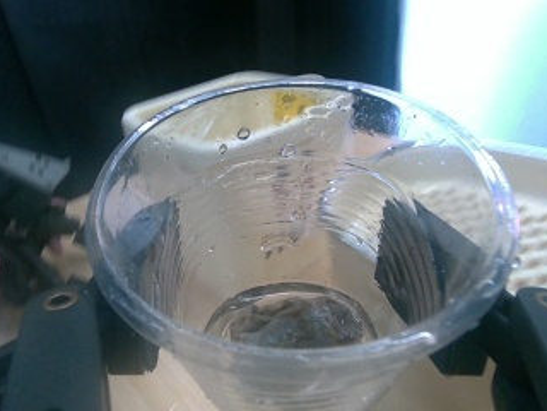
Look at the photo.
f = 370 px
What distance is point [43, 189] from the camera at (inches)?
11.8 inches from the camera.
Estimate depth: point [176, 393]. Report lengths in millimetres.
Roughly 239 millimetres from the viewpoint.
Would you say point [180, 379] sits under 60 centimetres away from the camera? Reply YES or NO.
YES.
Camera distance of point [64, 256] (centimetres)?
Approximately 35.4 centimetres.
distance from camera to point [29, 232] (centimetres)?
It's about 30.4 centimetres away.
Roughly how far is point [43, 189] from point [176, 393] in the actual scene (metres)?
Looks like 0.198 metres.
